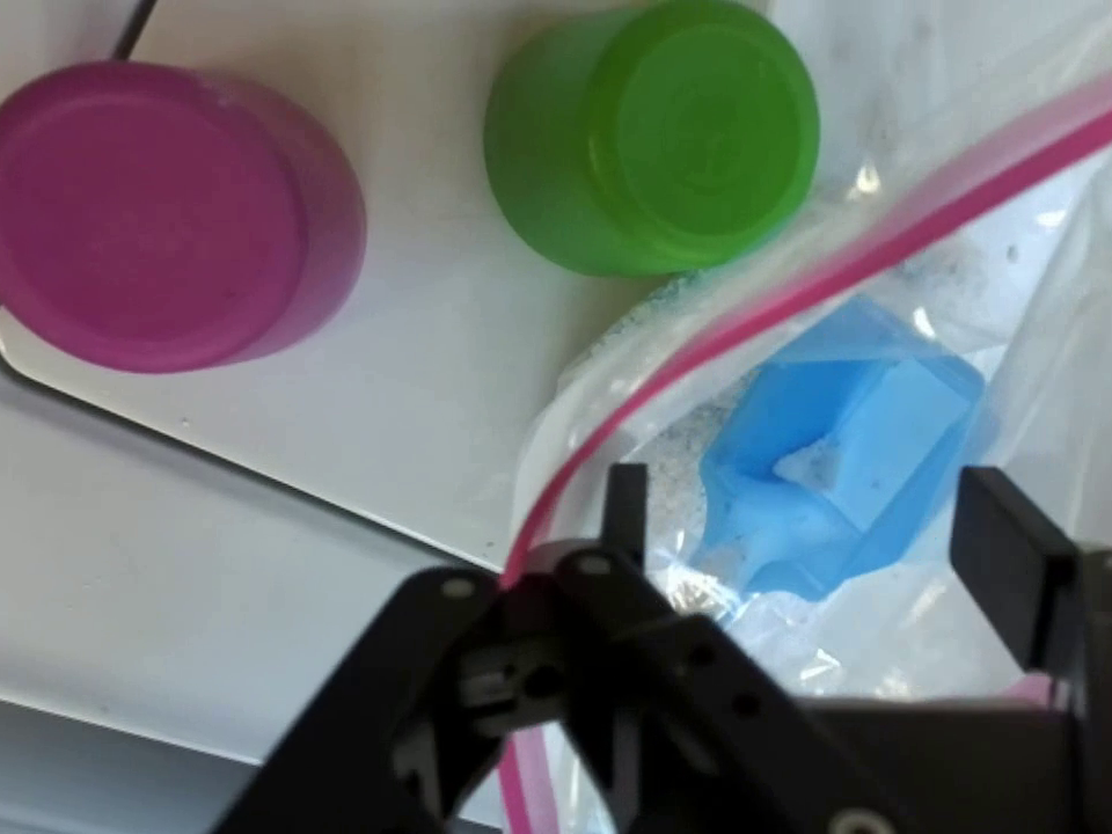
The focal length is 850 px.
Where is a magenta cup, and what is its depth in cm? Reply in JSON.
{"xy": [167, 206], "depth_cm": 15.6}
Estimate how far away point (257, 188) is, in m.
0.160
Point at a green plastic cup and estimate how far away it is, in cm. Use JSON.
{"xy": [651, 119], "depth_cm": 17.7}
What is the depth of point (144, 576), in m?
0.249
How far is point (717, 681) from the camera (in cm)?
9.0
